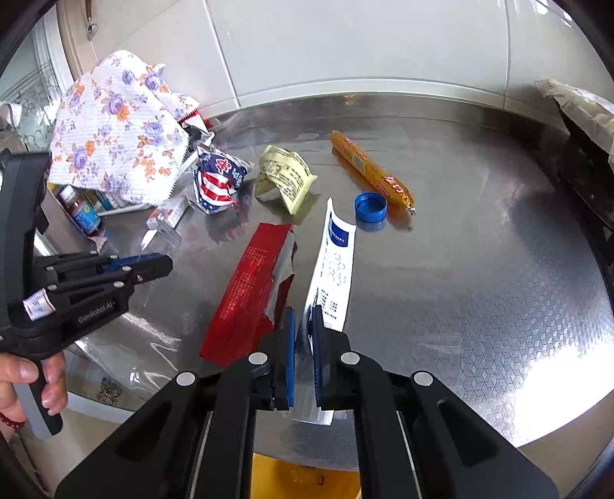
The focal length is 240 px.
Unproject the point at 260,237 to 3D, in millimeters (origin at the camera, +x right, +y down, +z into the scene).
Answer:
(-45, -15, 228)

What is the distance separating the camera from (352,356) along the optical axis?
0.253 ft

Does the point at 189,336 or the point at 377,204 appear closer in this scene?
the point at 189,336

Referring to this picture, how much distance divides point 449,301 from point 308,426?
0.136 meters

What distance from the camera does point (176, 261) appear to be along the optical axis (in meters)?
0.238

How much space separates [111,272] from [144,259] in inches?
1.46

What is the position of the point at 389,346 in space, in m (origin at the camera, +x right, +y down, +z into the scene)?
(0.057, 0.065, 0.146)

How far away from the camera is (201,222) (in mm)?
272

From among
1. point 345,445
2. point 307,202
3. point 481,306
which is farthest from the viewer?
point 307,202

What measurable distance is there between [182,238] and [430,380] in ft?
0.933

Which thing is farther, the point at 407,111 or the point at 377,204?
the point at 407,111

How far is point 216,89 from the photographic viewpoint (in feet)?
1.304

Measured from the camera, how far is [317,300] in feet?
0.428

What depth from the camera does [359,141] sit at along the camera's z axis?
0.332 m

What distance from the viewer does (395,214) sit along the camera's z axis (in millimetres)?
223

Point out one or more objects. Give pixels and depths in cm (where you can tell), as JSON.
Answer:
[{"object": "blue cap", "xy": [370, 207], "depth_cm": 22.8}, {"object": "yellow bin", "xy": [299, 479]}]

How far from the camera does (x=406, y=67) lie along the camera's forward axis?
0.306 metres

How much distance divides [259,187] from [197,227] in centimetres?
9.1
